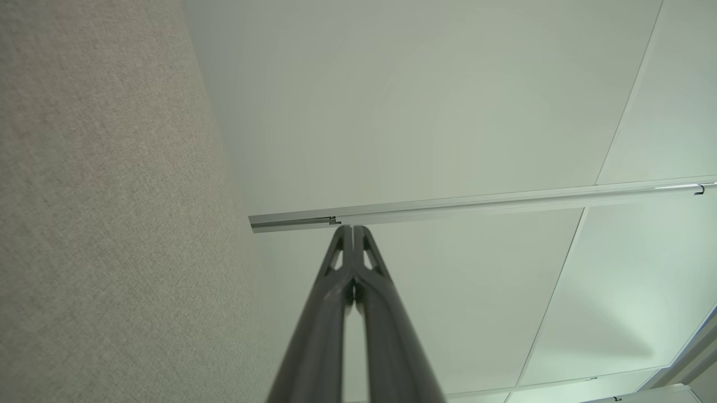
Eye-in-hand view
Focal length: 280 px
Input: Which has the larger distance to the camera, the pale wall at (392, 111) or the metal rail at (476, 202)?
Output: It would be the metal rail.
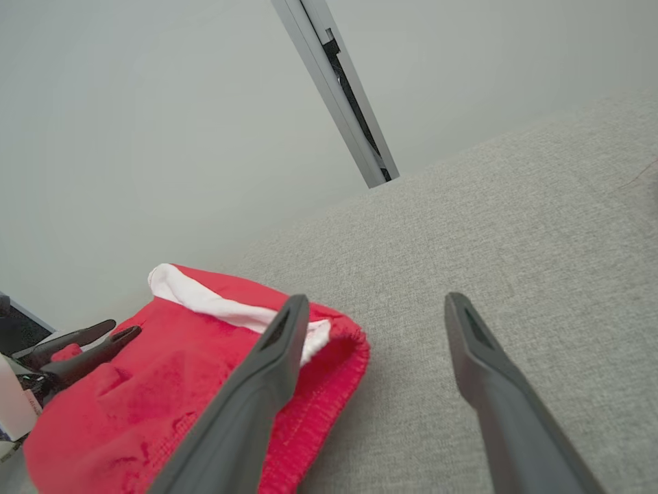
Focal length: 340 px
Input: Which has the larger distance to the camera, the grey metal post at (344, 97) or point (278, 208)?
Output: It would be point (278, 208).
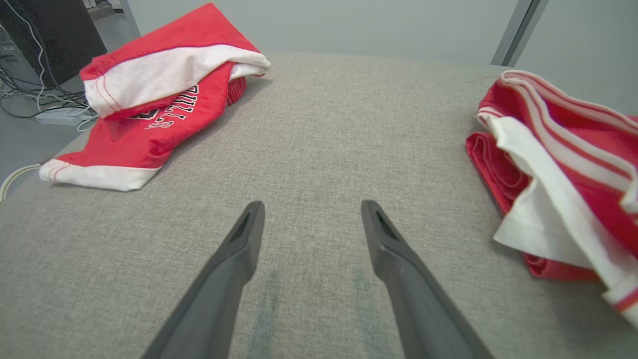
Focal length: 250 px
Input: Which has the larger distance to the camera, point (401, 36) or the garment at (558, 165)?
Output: It would be point (401, 36).
